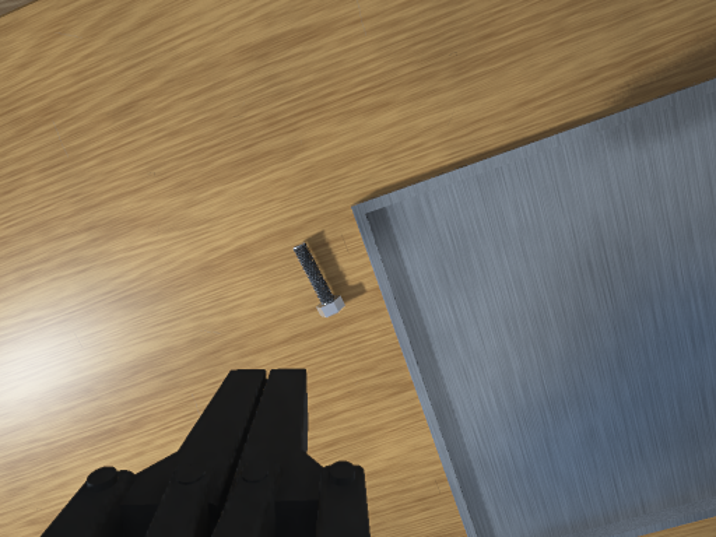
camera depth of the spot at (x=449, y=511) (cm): 27
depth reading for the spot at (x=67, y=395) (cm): 25
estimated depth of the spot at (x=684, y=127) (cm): 21
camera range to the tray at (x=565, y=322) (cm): 23
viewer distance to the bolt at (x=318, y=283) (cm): 22
